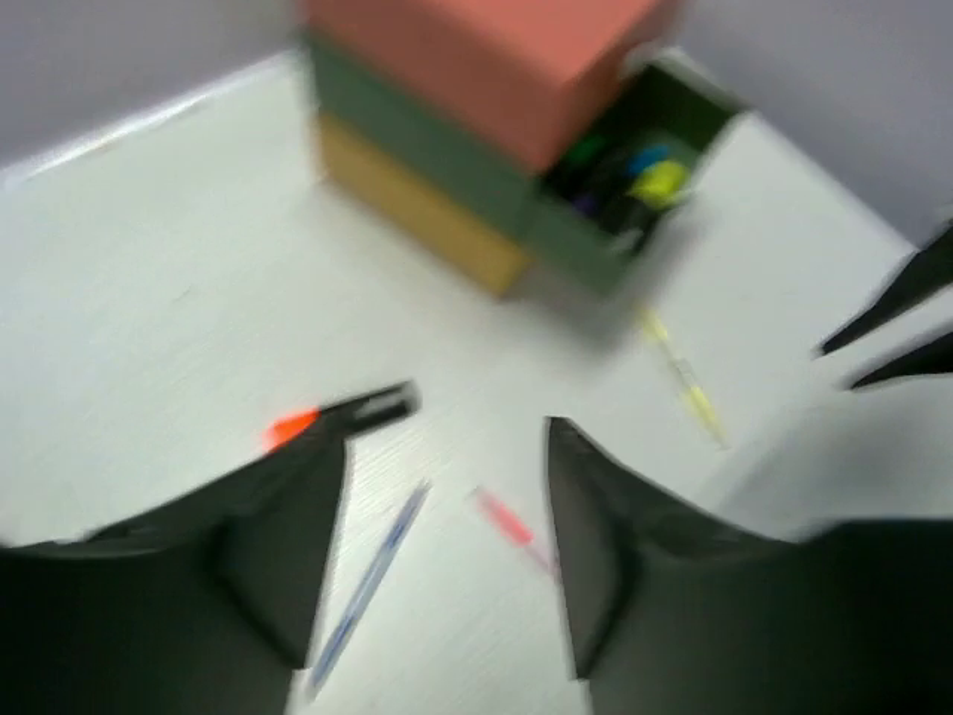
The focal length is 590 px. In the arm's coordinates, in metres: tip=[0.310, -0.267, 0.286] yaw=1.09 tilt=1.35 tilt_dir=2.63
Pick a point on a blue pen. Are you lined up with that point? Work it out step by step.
Blue pen: pixel (384, 554)
Going straight down, the gripper lands at: (397, 569)
Offset right in the image ≈ -0.009 m
Offset up in the image ≈ 0.009 m
Image right, in the arm's axes = (cos(yaw), sin(yaw)) = (cos(1.09), sin(1.09)) = (0.462, 0.887)
Image up, in the arm's axes = (-sin(yaw), cos(yaw)) = (-0.887, 0.462)
Move = offset right · image right + offset up · image up = -0.009 · (0.462, 0.887) + 0.009 · (-0.887, 0.462) = (-0.012, -0.004) m
Target = tip + move = (0.310, -0.267) + (-0.012, -0.004) = (0.298, -0.271) m
Distance to move = √((-0.012)² + (-0.004)²) = 0.013 m
Lined up (within 0.02 m)? 0.013 < 0.02, so yes
